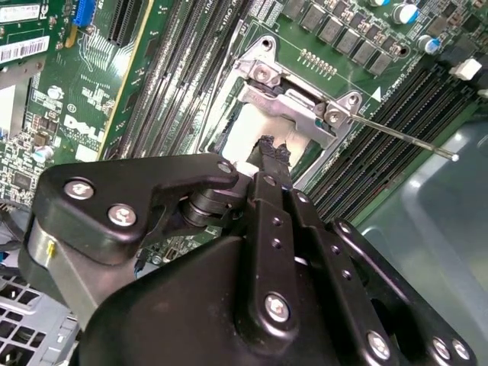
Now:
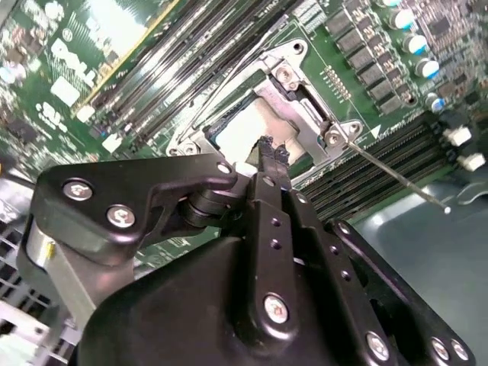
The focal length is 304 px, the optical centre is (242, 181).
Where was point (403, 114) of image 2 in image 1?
[400, 68]
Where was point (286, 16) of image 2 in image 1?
[241, 20]
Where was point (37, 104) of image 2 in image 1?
hidden
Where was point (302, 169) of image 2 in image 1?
[315, 156]
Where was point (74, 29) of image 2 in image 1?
[75, 101]
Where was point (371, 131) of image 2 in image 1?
[372, 96]
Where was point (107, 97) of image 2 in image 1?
[119, 148]
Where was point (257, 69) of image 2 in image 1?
[236, 78]
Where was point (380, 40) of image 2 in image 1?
[344, 5]
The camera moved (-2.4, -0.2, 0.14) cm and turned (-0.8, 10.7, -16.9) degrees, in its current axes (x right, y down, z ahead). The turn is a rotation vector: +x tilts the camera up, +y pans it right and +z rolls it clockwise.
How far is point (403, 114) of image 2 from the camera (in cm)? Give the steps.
In image 1: (400, 68)
Lens distortion: small
Corrected for the turn = (400, 68) rotated by (0.8, -10.7, 16.9) degrees = (358, 112)
Shift in x = 358 - 403 = -45 px
Pixels from centre = 358 - 242 = 116 px
Depth = (focal length · move right - pixels from centre · move ahead) / shift = (304 · (-2.4) - 116 · 0.14) / (-45) = (-729.6 - 16.24) / (-45) = -745.84 / (-45) = 16.6 cm
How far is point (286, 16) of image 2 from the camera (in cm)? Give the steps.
In image 1: (241, 20)
Lens distortion: small
Corrected for the turn = (241, 20) rotated by (0.8, -10.7, 16.9) degrees = (233, 12)
Shift in x = 233 - 286 = -53 px
Pixels from centre = 233 - 242 = -9 px
Depth = (focal length · move right - pixels from centre · move ahead) / shift = (304 · (-2.4) - (-9) · 0.14) / (-53) = (-729.6 - (-1.26)) / (-53) = -728.34 / (-53) = 13.7 cm
